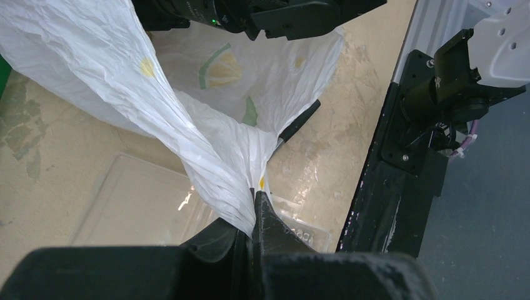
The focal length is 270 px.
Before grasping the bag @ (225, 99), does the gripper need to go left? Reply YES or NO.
YES.
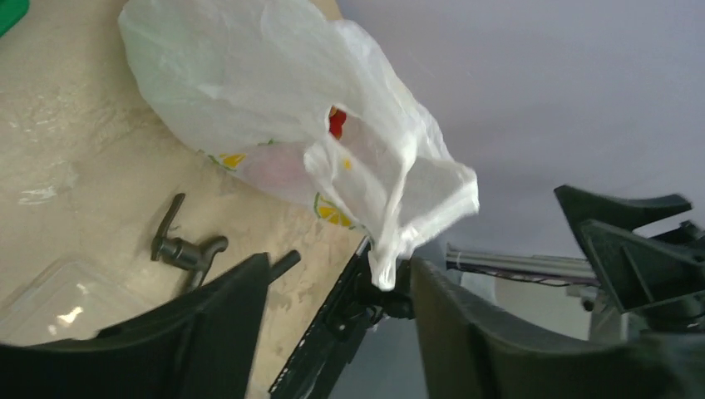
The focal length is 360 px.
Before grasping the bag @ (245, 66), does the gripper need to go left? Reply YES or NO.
YES.
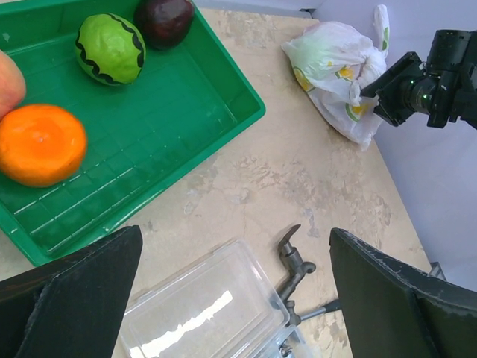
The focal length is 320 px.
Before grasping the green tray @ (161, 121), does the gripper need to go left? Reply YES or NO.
YES.
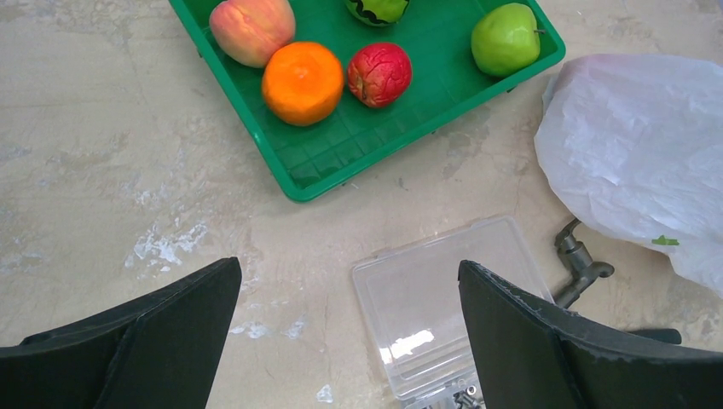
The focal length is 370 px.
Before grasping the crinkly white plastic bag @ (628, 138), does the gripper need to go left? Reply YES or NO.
NO.
